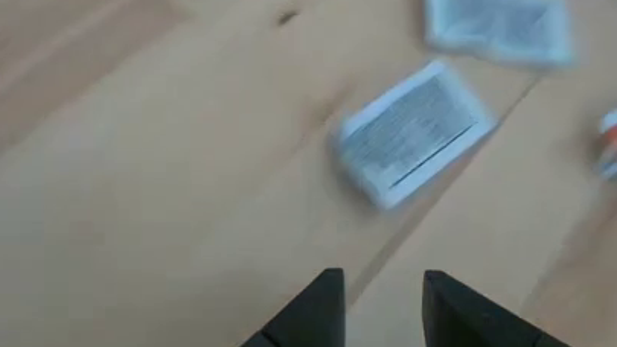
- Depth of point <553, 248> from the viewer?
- 16.4 cm
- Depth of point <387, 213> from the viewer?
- 15.3 cm
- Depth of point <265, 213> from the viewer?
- 14.3 cm
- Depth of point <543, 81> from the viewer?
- 18.6 cm
